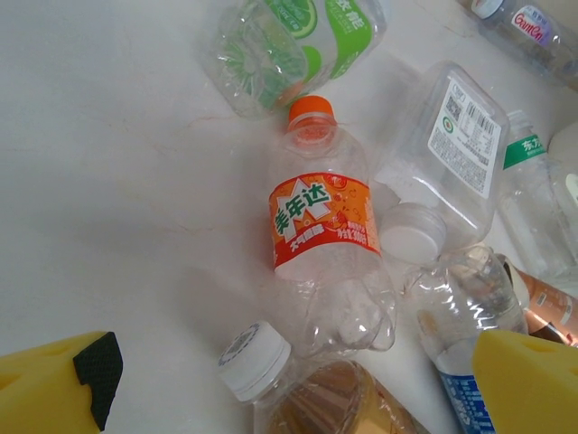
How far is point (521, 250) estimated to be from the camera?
0.327 m

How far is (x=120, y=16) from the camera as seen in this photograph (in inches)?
8.39

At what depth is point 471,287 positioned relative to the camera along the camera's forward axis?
0.215 m

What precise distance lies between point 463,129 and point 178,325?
0.236 meters

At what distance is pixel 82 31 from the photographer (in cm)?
19.9

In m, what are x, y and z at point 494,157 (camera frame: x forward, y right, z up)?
(0.263, 0.153, 0.044)

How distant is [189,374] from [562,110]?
0.585 metres

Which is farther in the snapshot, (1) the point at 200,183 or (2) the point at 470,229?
(2) the point at 470,229

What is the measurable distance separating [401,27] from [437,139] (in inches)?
7.54

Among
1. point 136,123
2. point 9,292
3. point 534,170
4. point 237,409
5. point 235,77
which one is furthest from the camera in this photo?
point 534,170

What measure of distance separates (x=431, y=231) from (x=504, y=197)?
16.8cm

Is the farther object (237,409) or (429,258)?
(429,258)

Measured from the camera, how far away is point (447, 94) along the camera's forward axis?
0.261 metres

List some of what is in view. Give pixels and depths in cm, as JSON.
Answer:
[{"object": "orange-label bottle", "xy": [321, 226], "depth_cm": 16.9}, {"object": "white-capped brown bottle", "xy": [302, 393], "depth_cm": 14.8}]

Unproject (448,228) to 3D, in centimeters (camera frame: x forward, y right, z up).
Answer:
(22.8, 10.2, -0.8)

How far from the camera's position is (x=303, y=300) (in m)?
0.206

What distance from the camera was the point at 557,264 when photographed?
0.303m

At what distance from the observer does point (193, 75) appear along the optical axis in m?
0.224
